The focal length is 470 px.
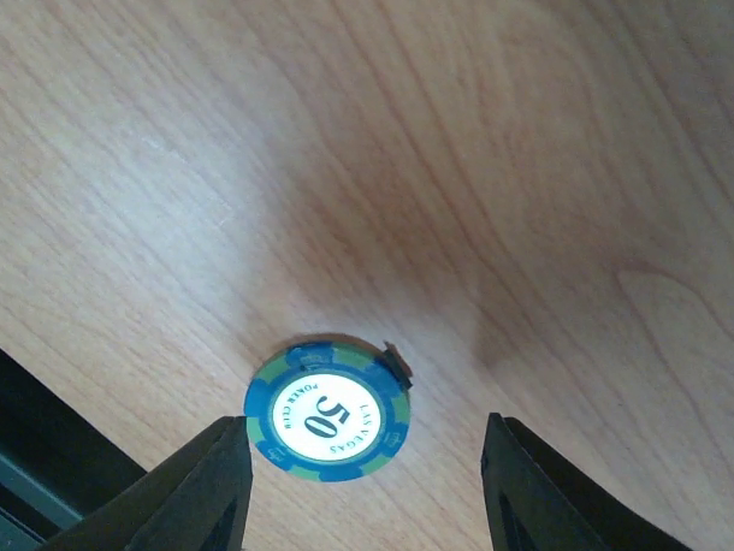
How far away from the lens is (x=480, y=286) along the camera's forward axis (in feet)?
0.335

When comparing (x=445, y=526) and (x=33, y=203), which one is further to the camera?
(x=445, y=526)

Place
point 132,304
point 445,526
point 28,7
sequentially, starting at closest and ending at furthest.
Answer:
point 28,7, point 132,304, point 445,526

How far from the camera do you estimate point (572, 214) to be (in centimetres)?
9.6

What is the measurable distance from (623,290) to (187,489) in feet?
0.303

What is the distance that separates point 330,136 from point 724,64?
0.073 m

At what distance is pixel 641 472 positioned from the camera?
0.121 meters

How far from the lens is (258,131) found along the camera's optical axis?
91 millimetres

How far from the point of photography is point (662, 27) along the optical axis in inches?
3.26

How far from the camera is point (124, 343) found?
10.9 centimetres

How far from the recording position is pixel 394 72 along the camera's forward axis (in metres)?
0.086

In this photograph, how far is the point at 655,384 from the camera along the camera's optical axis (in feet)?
0.363

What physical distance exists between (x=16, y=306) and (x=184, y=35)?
7.3 cm

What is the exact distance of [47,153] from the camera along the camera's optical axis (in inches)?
3.66

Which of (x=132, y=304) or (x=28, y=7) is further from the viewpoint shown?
(x=132, y=304)

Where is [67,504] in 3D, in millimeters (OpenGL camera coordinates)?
(-86, -66, -133)

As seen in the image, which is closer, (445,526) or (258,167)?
(258,167)

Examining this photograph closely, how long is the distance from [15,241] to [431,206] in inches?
3.53

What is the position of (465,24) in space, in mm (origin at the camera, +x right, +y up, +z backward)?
(17, 45, -83)

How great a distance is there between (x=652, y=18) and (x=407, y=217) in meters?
0.055

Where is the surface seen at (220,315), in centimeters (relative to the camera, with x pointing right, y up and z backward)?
(-3.3, -0.9, -10.6)

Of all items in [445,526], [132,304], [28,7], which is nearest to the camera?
[28,7]

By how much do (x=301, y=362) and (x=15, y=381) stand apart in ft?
0.258
